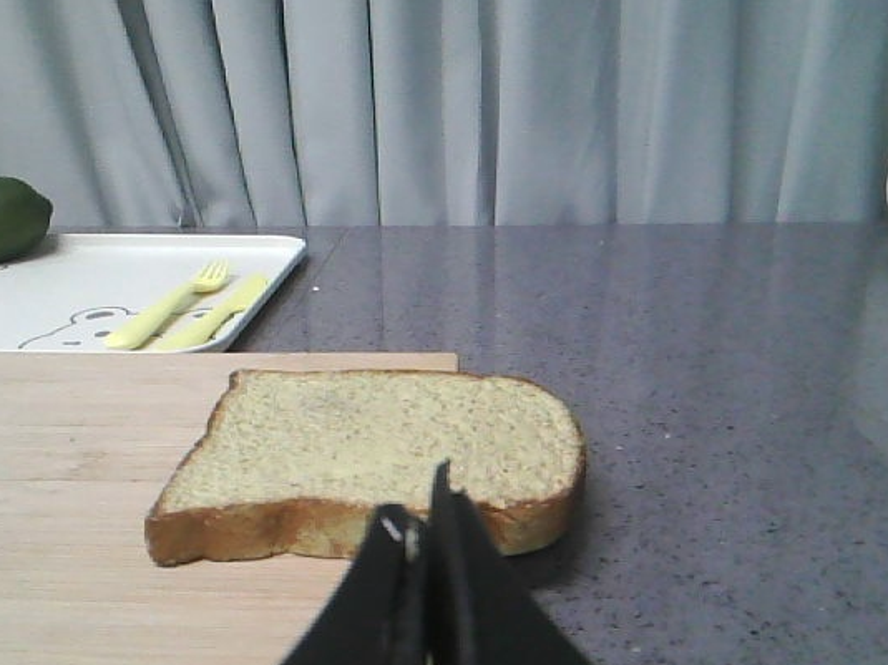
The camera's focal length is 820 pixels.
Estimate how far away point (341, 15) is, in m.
0.692
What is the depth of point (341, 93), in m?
0.731
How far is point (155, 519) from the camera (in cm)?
25.3
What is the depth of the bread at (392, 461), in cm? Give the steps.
Real span: about 14.0 cm
Edge pixels: (177, 468), (582, 455)
Span in the image = sqrt((582 - 177)^2 + (468 - 455)^2) = 405 px
Depth = focal length * real span / span in the image = 820 * 14.0 / 405 = 28.3 cm
